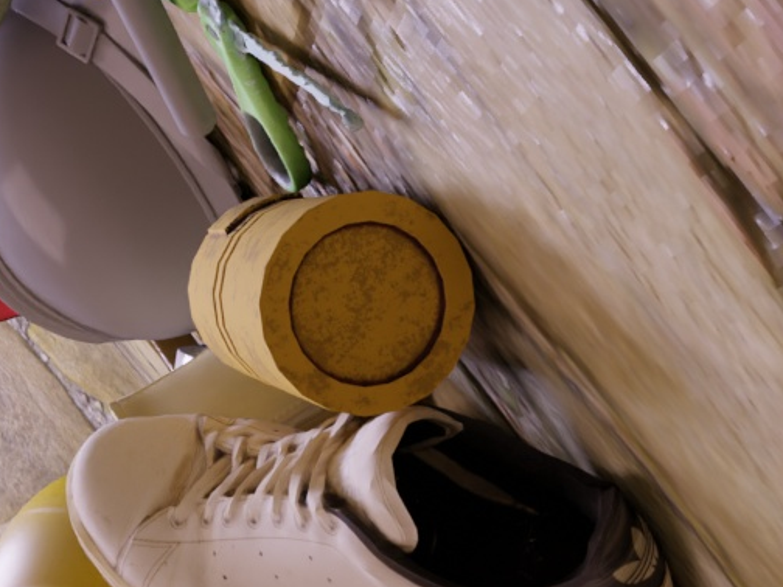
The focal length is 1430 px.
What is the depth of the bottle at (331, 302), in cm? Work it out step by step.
Opposite edges: (187, 298), (475, 298)
Actual size ≈ 10.3 cm
Size in pixels = 475 - 187 = 288 px
Depth = focal length × actual size / size in pixels = 1430 × 10.3 / 288 = 51.1 cm
